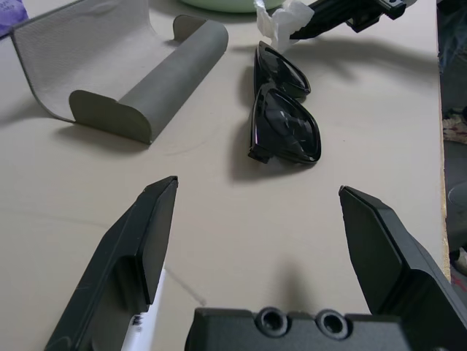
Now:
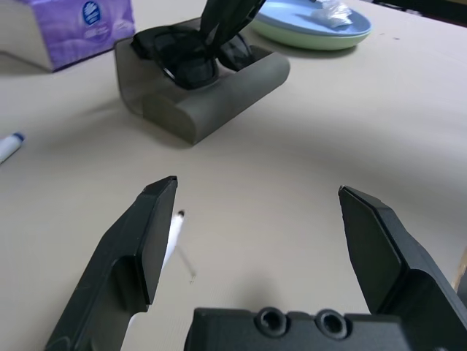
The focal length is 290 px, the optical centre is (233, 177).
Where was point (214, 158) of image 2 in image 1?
[178, 154]
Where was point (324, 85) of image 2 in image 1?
hidden
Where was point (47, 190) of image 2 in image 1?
out of view
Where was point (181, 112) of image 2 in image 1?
[127, 108]
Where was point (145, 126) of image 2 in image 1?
[81, 132]
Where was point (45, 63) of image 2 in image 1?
out of view
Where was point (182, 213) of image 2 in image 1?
hidden
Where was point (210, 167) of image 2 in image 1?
[177, 167]
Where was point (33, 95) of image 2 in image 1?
out of view
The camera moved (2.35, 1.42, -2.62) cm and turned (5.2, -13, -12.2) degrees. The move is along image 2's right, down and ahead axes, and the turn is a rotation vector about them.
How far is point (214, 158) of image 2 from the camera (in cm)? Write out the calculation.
Match in image 1: (178, 154)
Lens distortion: small
Corrected for the turn = (178, 154) rotated by (-5.2, 13, 12.2) degrees = (247, 176)
Shift in x = 247 − 214 = 33 px
Pixels from centre = 247 − 233 = 14 px
Depth = (focal length × move right − pixels from centre × move ahead) ÷ shift = (290 × 2.35 − 14 × (-2.62)) ÷ 33 = (681.5 − (-36.68)) ÷ 33 = 718.18 ÷ 33 = 21.8 cm
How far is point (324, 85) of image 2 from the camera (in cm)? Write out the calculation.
Match in image 1: hidden, so can't triangulate
Estimated depth ≈ 31.4 cm
